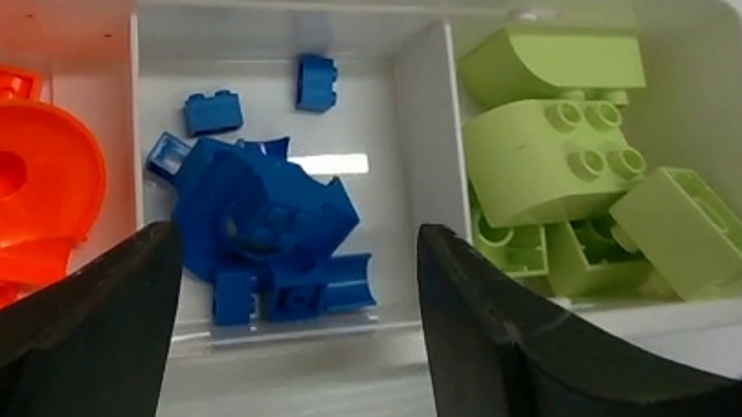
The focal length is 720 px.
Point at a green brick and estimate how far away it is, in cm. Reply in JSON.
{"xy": [673, 215], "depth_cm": 19.2}
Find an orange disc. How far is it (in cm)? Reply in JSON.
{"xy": [4, 186], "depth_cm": 18.3}
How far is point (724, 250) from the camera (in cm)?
18.4
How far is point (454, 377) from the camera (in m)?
0.111
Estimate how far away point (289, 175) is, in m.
0.196
